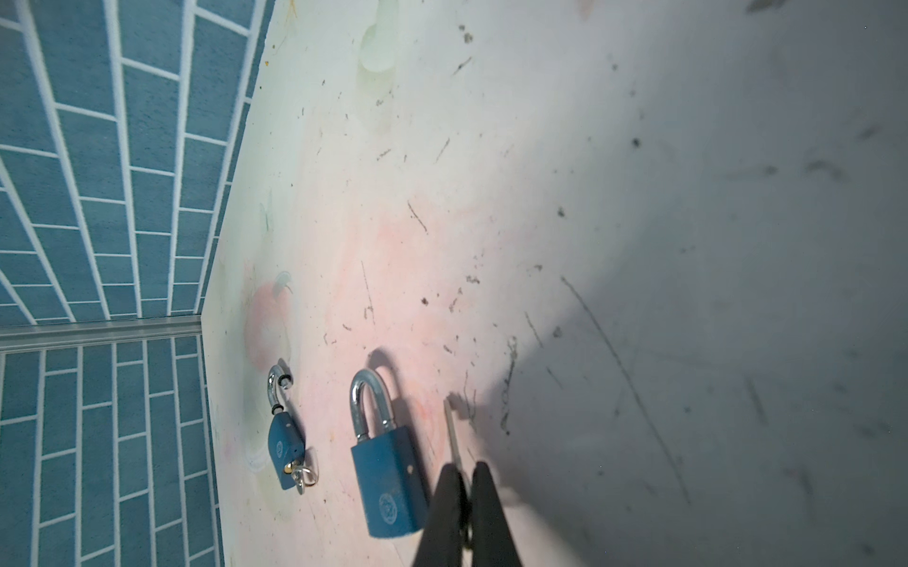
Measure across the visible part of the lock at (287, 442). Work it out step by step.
Actual span ≈ 9.1 cm
Opposite edges: (269, 370), (300, 493)
Apparent span = √((300 - 269)² + (493 - 370)²) = 127 px
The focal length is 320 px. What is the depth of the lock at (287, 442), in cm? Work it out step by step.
Depth = focal length · actual span / apparent span = 320 · 9.1 / 127 = 22.9 cm
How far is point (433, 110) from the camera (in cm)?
11.7
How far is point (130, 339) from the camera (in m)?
0.61
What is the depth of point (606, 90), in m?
0.07
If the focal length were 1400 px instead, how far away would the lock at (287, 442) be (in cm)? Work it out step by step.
Depth = focal length · actual span / apparent span = 1400 · 9.1 / 127 = 100.3 cm
